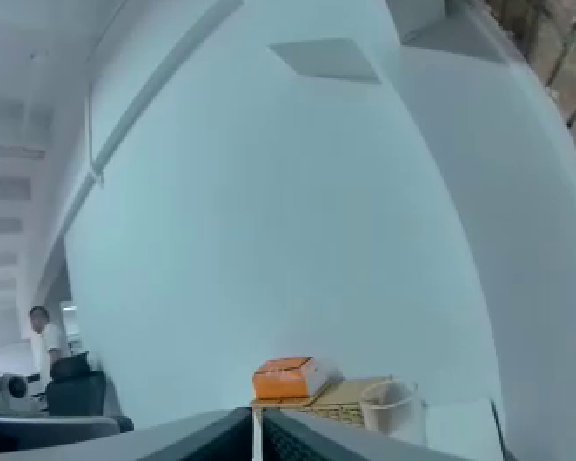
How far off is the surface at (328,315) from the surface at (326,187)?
301 millimetres
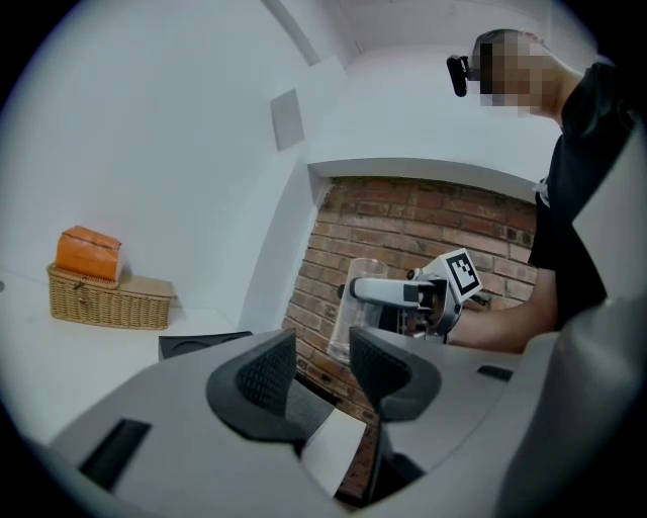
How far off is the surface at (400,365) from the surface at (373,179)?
634 millimetres
